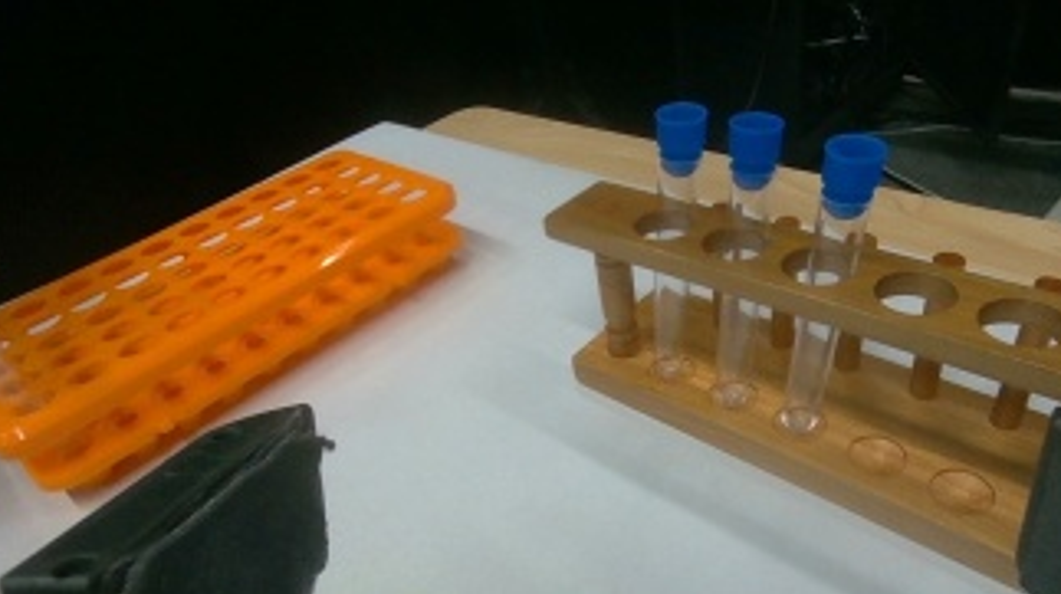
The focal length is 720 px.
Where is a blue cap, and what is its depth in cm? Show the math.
Position in the image: (753, 126)
Opposite edges: (757, 113), (757, 188)
Size in pixels = 188 - 113 = 75 px
Real size: about 2.4 cm
Distance = focal length * real size / size in pixels = 720 * 2.4 / 75 = 23.0 cm
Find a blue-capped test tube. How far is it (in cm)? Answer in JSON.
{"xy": [855, 152], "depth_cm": 19.9}
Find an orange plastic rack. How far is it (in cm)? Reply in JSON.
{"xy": [139, 342], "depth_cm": 32.3}
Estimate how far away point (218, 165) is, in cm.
109.3
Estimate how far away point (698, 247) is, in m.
0.242
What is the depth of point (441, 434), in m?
0.318
